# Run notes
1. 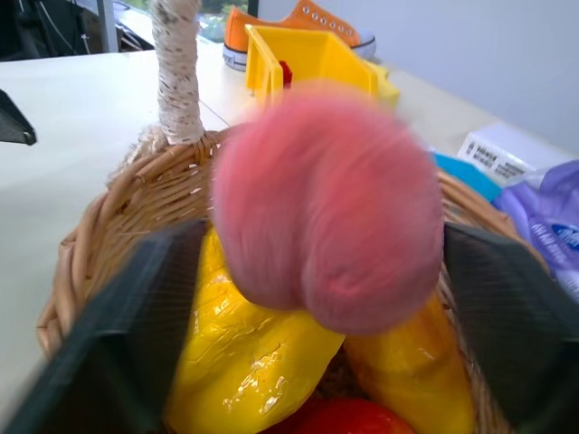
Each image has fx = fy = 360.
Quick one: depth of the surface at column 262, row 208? 3.3 inches.
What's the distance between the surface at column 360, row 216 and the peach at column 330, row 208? 0.3 inches.
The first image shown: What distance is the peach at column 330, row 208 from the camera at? 3.1 inches.
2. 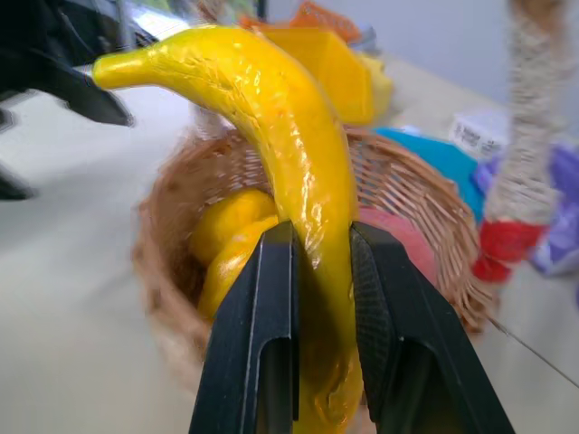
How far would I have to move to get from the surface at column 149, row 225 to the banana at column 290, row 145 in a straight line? 4.7 inches.
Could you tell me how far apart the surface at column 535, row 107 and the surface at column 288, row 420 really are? 5.2 inches.
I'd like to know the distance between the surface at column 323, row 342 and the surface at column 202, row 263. 7.3 inches.
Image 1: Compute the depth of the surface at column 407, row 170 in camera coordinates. 3.3 inches.
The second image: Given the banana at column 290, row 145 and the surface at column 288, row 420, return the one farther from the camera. The banana at column 290, row 145.
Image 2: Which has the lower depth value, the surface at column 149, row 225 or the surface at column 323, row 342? The surface at column 323, row 342.
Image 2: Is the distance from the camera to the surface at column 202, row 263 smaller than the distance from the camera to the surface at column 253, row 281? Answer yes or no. No.
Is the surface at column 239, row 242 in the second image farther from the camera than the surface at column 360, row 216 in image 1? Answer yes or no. Yes.
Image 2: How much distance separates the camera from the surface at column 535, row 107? 5.0 inches.
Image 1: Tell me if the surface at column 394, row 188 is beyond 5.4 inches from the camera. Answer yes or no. No.
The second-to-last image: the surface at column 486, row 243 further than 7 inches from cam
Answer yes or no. No.
